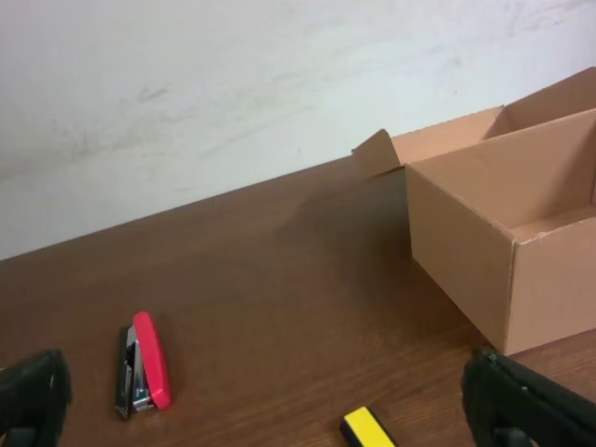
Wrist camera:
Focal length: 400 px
Q: Tell me the along-axis distance from the gripper's tips to the red stapler. Report lengths in metres. Answer in JSON.
A: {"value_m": 0.151}
Q: Give the vertical distance between the gripper's pointing direction and the red stapler in the hand-mounted camera view. Report lengths in metres. Answer in JSON. Positive means up.
A: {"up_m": -0.179}
Q: Would a move to the left bring the gripper in line with the red stapler? Answer in JSON.
A: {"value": true}
